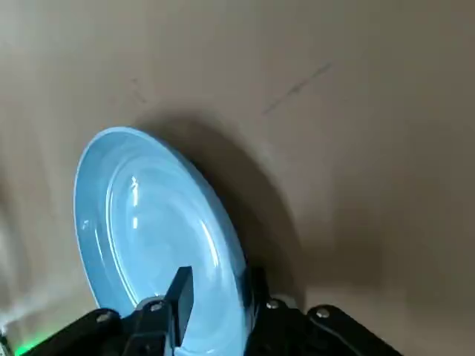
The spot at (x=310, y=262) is 0 mm above the work surface.
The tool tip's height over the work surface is 20 mm.
